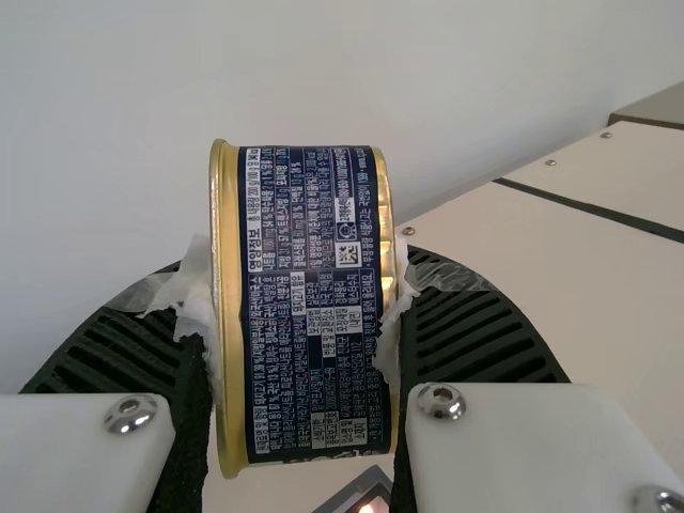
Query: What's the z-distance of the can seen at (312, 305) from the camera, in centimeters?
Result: Its depth is about 10.0 centimeters.
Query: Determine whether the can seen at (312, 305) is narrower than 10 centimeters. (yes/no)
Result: yes
